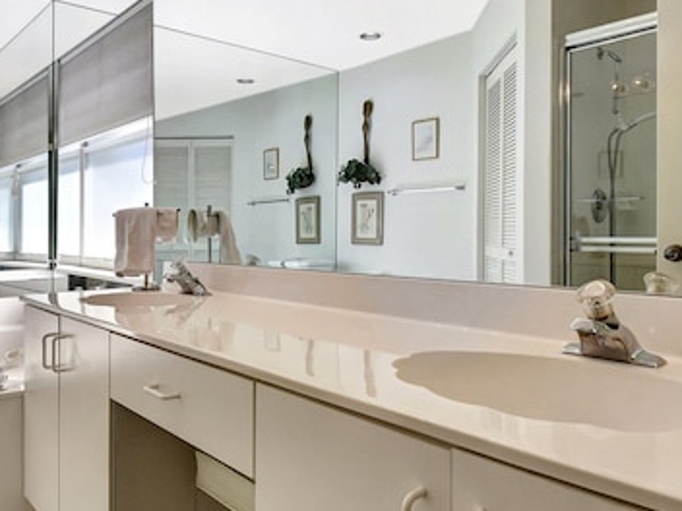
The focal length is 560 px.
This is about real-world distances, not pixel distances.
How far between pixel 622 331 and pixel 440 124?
27.2 inches

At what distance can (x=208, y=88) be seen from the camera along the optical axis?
2187 millimetres

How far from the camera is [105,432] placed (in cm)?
150

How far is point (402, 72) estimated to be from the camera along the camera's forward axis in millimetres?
1495

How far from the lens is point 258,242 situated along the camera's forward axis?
6.61ft

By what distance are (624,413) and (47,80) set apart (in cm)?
304

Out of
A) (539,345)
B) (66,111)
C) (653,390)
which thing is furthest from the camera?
(66,111)

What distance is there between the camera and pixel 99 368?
1.51 metres

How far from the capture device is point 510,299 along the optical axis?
123 cm

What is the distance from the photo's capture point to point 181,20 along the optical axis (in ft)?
7.48

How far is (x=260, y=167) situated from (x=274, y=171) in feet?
0.26

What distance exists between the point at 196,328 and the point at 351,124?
0.75 meters

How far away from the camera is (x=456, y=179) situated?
1.38 metres

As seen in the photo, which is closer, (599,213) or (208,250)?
(599,213)

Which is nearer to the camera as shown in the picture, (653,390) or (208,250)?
(653,390)

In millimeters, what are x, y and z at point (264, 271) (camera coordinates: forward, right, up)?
(1949, -270, -56)

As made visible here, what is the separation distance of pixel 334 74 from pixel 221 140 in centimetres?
67

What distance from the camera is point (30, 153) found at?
9.50 ft

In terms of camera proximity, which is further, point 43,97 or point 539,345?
point 43,97

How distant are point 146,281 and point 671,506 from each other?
208 cm

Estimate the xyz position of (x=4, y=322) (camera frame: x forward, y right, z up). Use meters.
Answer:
(2.83, -1.73, -0.34)

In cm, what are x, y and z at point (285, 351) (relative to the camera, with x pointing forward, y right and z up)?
(108, -11, -18)

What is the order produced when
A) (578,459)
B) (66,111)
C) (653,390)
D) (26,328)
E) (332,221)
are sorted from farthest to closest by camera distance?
(66,111) → (26,328) → (332,221) → (653,390) → (578,459)
